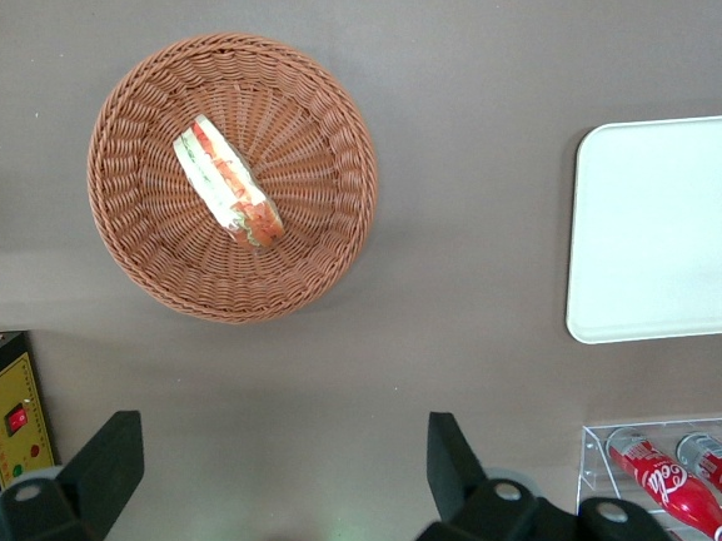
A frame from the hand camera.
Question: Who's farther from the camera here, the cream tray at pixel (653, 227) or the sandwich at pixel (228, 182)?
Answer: The cream tray

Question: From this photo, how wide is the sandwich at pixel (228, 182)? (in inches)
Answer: 2.0 in

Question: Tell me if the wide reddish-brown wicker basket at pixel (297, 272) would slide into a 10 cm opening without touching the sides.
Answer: No

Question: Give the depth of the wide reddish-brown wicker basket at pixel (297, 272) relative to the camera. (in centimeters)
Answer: 54.9 cm

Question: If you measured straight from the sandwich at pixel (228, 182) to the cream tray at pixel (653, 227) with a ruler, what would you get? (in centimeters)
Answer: 50.1 cm

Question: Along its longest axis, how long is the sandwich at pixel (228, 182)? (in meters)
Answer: 0.143 m

